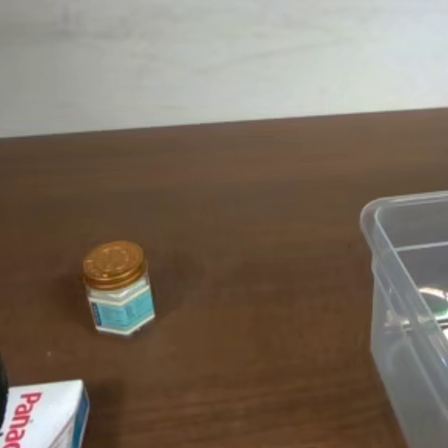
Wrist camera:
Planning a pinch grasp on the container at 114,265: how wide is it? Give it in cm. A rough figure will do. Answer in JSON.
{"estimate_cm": 4}
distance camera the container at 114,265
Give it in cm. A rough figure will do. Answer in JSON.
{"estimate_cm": 31}
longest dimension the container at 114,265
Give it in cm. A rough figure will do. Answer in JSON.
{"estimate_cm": 6}
